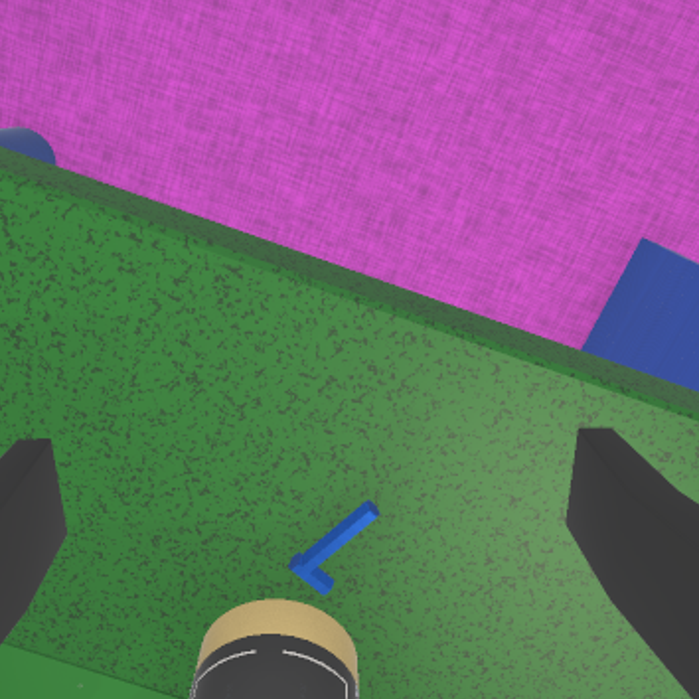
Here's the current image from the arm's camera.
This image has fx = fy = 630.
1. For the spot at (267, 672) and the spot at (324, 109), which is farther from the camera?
spot at (324, 109)
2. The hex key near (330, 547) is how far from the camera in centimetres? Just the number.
21.4
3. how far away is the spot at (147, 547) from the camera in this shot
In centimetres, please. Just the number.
22.1
